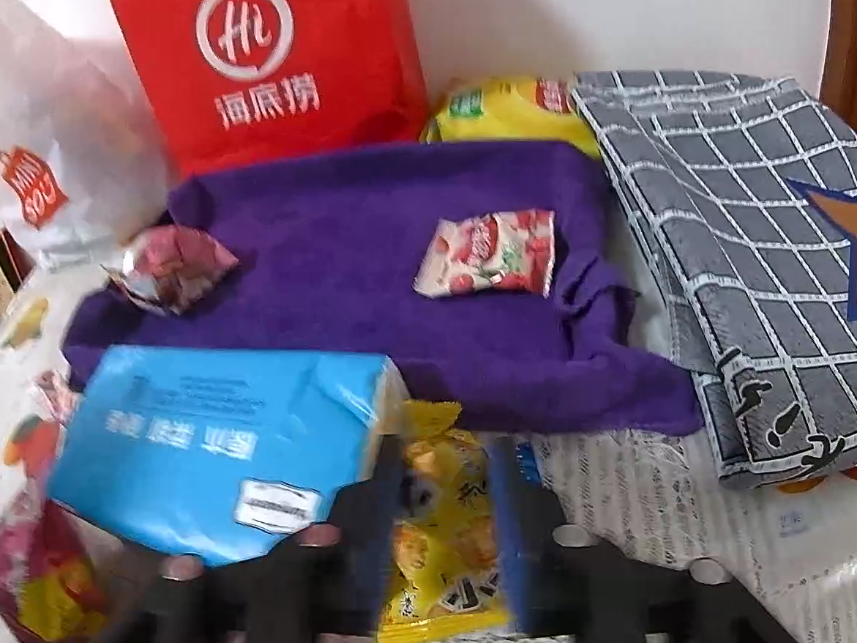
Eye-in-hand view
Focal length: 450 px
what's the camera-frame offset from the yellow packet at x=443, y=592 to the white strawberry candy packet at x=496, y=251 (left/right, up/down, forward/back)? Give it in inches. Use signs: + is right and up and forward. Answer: 1.1, 4.6, 4.8
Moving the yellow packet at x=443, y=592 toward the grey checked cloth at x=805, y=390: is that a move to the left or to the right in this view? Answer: right
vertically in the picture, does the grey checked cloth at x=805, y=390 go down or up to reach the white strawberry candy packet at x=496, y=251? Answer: up
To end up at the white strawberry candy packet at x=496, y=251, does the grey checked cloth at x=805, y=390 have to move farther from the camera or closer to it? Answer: farther
